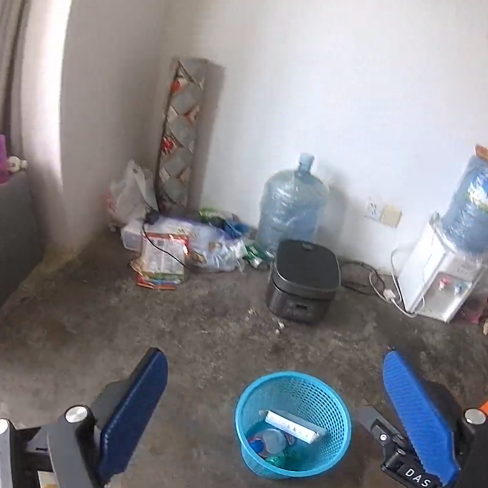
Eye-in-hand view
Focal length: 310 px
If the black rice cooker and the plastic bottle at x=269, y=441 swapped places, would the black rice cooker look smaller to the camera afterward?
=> No
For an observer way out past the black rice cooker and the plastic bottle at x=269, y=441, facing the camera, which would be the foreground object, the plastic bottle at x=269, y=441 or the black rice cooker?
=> The black rice cooker
